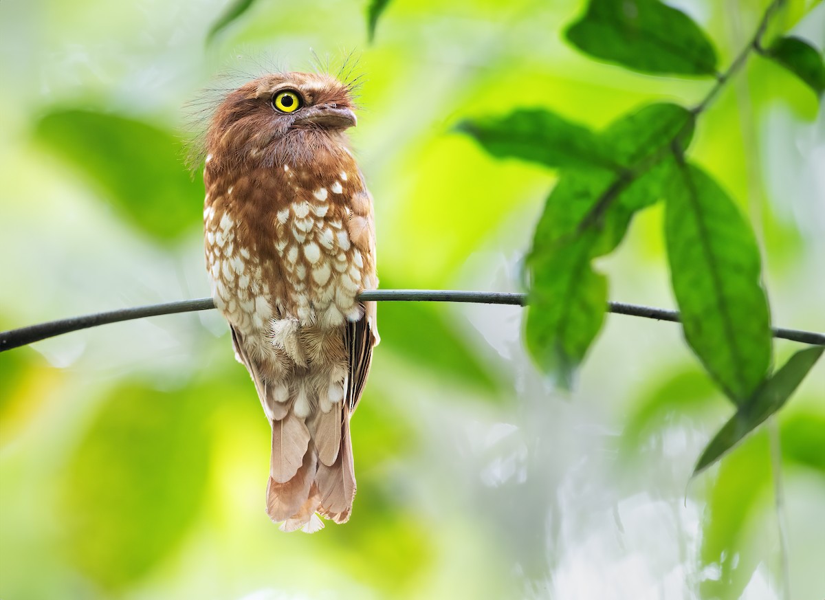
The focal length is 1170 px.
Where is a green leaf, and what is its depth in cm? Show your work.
Location: (718, 282)
Opposite edges: (688, 165), (746, 401)
Size in pixels = √((746 − 688)² + (401 − 165)²) = 243 px
Real size ≈ 11.2 cm
Distance from the camera = focal length × real size / size in pixels = 1170 × 11.2 / 243 = 53.9 cm
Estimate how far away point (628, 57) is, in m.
0.542
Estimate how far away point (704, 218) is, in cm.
54.2
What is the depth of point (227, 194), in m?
0.811
